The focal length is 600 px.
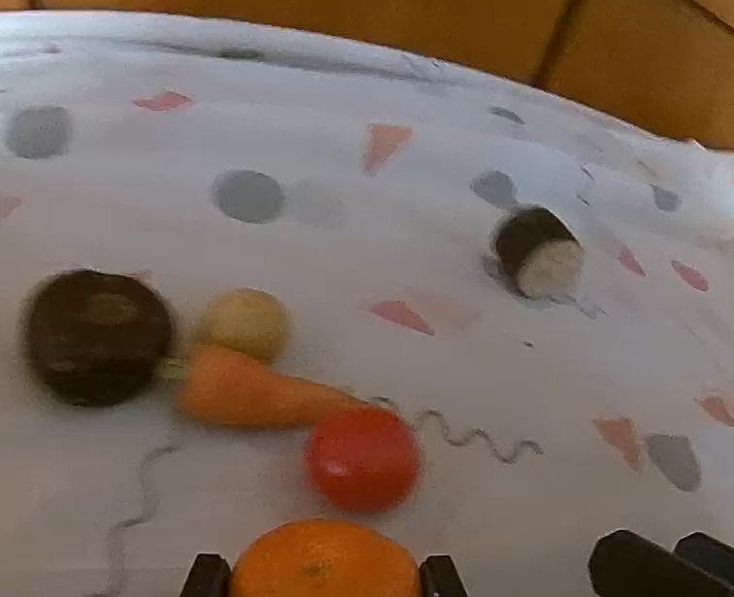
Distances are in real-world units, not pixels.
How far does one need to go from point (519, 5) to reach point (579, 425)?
34.9cm

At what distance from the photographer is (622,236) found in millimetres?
344

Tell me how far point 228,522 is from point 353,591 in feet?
0.171

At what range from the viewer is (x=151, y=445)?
145 millimetres

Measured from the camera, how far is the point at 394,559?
0.340 feet

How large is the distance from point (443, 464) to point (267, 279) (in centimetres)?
9.1

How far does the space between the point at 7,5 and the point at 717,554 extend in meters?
0.469

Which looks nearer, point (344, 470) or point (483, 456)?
point (344, 470)

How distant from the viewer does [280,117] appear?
10.46 inches

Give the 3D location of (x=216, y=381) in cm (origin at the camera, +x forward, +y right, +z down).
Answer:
(14.9, -3.9, 2.1)

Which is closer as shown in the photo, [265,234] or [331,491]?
[331,491]

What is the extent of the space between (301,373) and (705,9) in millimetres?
518

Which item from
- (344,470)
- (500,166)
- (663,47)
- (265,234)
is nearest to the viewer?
(344,470)

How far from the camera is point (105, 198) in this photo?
22.0 cm

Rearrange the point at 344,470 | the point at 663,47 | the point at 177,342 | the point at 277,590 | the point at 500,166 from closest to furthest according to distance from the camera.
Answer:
the point at 277,590 → the point at 344,470 → the point at 177,342 → the point at 500,166 → the point at 663,47

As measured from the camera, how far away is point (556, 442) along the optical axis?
19.5 centimetres

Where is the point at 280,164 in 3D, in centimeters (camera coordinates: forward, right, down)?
(26.6, -3.8, -6.2)

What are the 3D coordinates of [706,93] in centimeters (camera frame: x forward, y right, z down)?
(50.5, 33.8, -22.0)

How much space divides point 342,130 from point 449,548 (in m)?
0.198

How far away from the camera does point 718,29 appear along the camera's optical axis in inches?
17.96

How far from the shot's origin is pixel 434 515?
15.7 centimetres

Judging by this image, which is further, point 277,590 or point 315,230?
point 315,230

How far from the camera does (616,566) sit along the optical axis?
131mm
